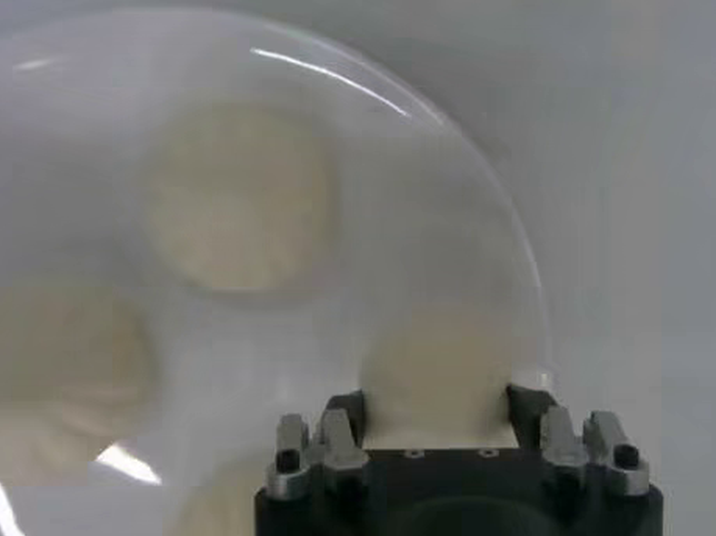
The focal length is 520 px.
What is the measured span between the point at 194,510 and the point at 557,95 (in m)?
0.274

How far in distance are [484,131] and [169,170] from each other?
0.497 feet

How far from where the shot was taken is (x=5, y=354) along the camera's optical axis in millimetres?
222

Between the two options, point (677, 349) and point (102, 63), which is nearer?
point (102, 63)

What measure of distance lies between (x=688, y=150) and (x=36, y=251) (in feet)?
1.106

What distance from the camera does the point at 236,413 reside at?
0.247 meters

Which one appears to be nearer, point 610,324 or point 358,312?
point 358,312

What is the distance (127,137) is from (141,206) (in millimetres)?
28

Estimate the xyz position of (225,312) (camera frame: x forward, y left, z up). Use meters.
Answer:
(0.240, 0.059, -0.020)

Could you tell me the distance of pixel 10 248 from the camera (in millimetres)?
222

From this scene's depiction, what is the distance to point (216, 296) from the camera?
0.238 m

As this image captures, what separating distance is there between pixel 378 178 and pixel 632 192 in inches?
5.99

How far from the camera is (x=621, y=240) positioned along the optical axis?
0.912 feet

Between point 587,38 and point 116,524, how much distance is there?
33.4cm

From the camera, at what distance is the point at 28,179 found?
0.726 ft

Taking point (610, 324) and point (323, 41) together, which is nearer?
point (323, 41)

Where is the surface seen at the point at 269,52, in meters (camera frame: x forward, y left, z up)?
(0.220, 0.036, 0.089)

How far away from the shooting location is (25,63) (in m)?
0.213

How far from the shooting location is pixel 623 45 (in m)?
0.276

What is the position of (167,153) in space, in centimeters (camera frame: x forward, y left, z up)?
(22.8, 7.9, 4.8)

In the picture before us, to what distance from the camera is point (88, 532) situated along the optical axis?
0.230 meters
